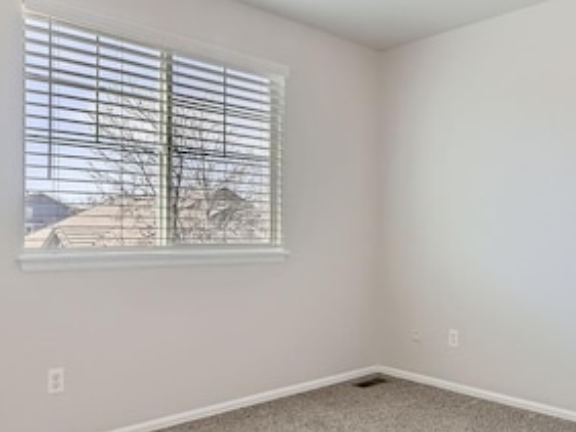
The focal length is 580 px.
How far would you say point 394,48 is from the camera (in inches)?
168

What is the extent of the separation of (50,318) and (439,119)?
8.89 ft

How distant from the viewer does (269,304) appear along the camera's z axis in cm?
364

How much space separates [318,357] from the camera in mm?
3911

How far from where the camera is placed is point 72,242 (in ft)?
9.38

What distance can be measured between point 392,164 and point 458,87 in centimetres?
72

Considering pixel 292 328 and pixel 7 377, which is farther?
pixel 292 328

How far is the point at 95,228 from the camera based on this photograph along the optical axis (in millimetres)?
2944

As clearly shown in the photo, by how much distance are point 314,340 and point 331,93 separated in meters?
1.70

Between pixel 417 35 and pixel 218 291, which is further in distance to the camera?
pixel 417 35

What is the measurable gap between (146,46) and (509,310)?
8.58 feet

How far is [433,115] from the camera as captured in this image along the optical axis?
399cm

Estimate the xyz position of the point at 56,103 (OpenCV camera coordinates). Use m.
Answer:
(-1.08, -0.52, 2.83)

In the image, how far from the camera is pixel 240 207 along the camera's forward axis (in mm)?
3578

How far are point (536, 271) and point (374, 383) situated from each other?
4.43 feet

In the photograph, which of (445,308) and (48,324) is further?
(445,308)

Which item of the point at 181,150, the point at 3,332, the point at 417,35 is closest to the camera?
the point at 3,332

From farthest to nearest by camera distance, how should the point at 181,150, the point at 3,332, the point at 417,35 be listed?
the point at 417,35
the point at 181,150
the point at 3,332

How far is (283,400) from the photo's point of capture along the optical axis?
11.8 ft

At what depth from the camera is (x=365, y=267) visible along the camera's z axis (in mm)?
4246

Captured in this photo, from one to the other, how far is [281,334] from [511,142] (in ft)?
6.18

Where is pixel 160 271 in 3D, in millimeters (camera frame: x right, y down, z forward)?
(-675, 306, 3155)

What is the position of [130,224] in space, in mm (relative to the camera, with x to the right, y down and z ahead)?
(-816, 51, 3082)
